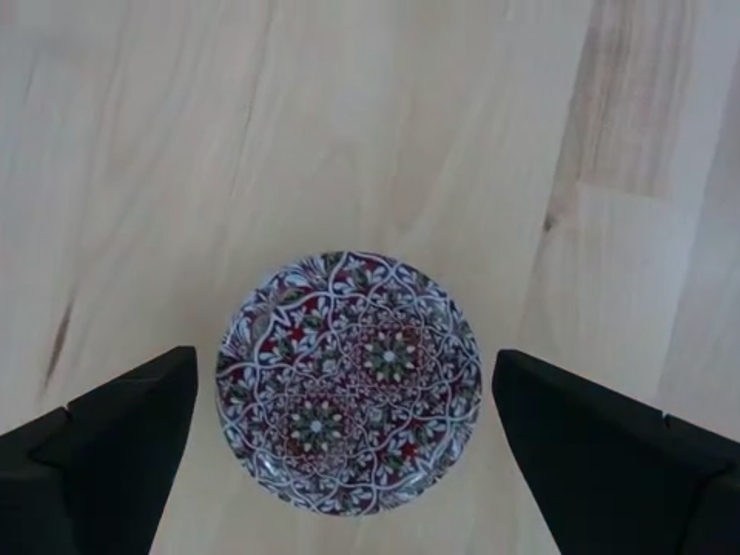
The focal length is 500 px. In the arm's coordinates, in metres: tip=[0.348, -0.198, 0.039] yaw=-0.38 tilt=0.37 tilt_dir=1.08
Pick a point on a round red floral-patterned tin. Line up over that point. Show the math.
Round red floral-patterned tin: pixel (349, 363)
Spot straight below the gripper: (343, 369)
Offset right in the image ≈ 0.000 m
Offset up in the image ≈ 0.002 m
Image right, in the arm's axes = (cos(yaw), sin(yaw)) = (cos(-0.38), sin(-0.38)) = (0.929, -0.371)
Image up, in the arm's axes = (-sin(yaw), cos(yaw)) = (0.371, 0.929)
Move = offset right * image right + offset up * image up = 0.000 * (0.929, -0.371) + 0.002 * (0.371, 0.929) = (0.001, 0.002) m
Target = tip + move = (0.348, -0.198) + (0.001, 0.002) = (0.349, -0.196) m
Distance to move = sqrt(0.001^2 + 0.002^2) = 0.002 m
Lined up already (within 0.02 m)? 0.002 < 0.02, so yes
